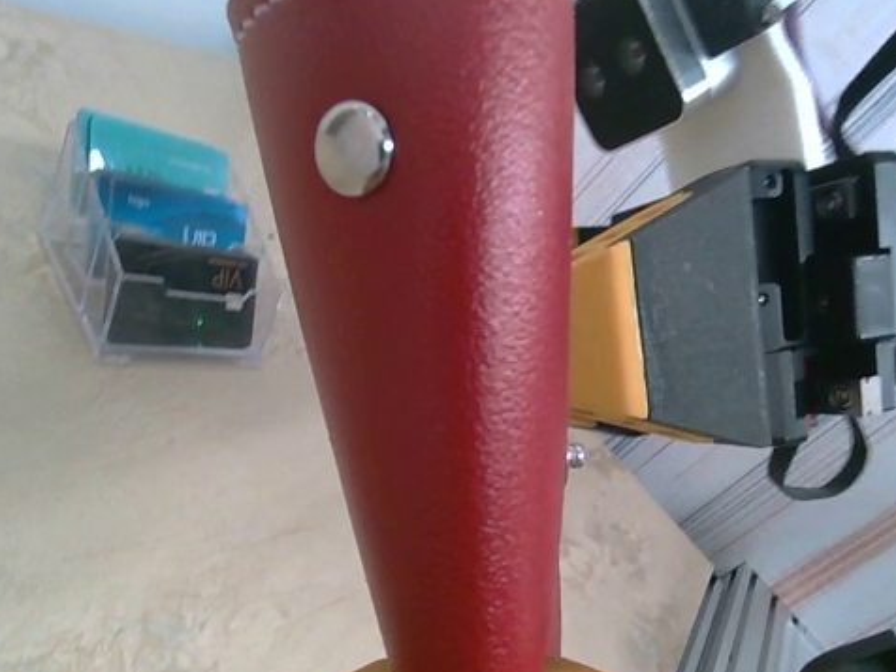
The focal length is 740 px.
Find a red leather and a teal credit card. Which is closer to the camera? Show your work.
Red leather: at (428, 279), depth ≈ 5.4 cm
Teal credit card: at (119, 145), depth ≈ 40.0 cm
Comparison: 5.4 < 40.0
Closer to the camera: red leather
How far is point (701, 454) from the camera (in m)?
0.748
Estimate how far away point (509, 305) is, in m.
0.055
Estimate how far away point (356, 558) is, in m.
0.407
